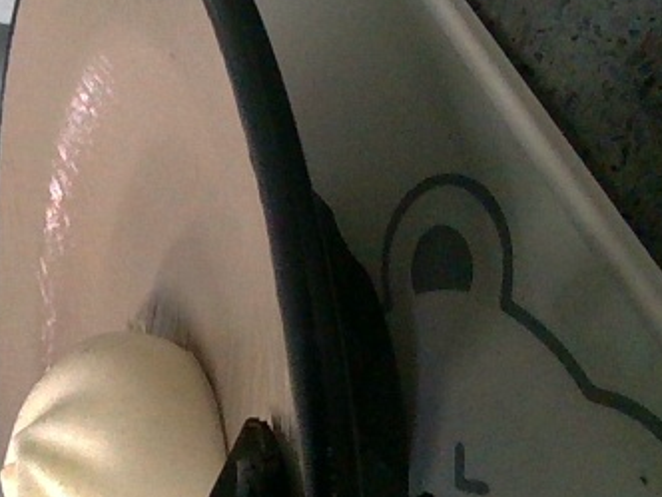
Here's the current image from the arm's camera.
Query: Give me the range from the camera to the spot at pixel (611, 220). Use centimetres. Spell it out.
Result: Eleven centimetres.
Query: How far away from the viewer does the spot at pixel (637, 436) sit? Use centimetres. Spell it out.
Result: Eleven centimetres.
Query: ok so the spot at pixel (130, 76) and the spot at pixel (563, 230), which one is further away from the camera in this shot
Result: The spot at pixel (130, 76).
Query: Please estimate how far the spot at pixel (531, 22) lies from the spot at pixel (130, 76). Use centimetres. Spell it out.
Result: Eight centimetres.
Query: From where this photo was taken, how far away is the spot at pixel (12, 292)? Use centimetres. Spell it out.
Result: Twenty-five centimetres.
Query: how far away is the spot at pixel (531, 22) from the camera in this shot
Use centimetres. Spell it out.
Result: Thirteen centimetres.
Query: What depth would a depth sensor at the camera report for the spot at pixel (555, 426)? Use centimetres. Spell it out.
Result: Twelve centimetres.
